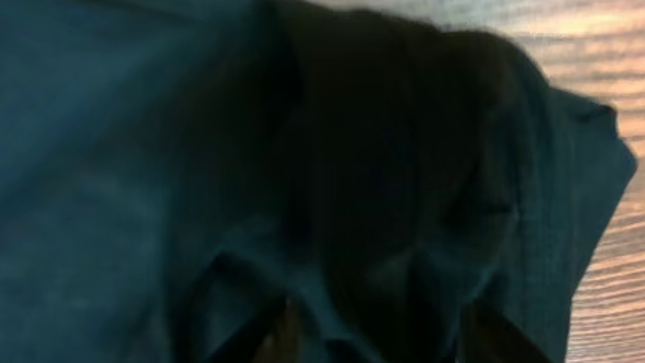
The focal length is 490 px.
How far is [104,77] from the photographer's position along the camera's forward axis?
16.4cm

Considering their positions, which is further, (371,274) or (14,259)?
(14,259)

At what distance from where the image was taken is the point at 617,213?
0.549 feet

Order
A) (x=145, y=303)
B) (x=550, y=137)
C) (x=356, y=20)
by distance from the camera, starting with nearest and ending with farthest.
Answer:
(x=550, y=137), (x=356, y=20), (x=145, y=303)

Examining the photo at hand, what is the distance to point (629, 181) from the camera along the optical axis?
16.1 centimetres

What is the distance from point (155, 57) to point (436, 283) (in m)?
0.111

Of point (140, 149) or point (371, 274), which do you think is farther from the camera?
point (140, 149)

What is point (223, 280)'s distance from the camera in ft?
0.573

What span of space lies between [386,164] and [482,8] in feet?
0.213

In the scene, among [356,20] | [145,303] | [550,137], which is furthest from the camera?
[145,303]

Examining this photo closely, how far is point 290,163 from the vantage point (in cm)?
15.5

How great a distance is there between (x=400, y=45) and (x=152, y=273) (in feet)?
0.364

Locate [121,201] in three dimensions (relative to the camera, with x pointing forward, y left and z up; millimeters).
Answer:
(170, 66, -6)

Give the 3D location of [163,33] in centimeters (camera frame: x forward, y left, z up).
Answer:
(15.8, 5.0, 4.7)

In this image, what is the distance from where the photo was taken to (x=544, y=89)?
0.144m

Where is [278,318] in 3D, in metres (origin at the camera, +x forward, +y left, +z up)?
(0.085, 0.007, -0.023)

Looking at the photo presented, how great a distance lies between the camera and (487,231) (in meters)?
0.131

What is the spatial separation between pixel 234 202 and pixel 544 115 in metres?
0.099

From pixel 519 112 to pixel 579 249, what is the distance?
0.057m

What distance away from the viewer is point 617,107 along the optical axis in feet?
0.511

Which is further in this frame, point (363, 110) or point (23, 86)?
point (23, 86)

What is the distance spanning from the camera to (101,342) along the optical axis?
184mm

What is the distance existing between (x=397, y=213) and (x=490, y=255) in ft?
0.091
